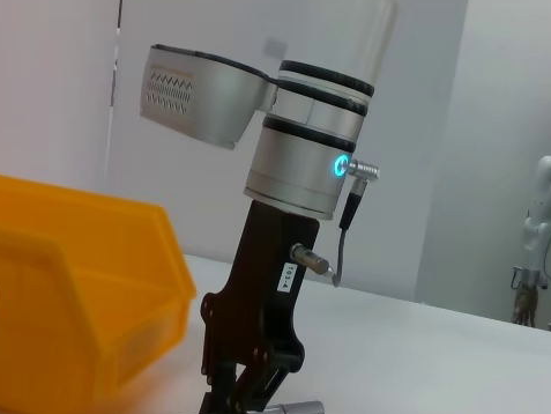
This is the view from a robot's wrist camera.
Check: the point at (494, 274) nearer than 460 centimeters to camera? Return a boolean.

true

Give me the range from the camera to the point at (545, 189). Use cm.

Estimated at 222.7 centimeters.

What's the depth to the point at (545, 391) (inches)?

Looks like 23.4 inches.

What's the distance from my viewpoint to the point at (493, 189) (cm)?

The camera is 250.1 centimeters from the point at (493, 189).

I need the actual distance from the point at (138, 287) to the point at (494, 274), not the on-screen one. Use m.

About 2.202 meters, straight-line.

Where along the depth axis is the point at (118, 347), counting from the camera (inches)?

Depth: 16.3 inches.

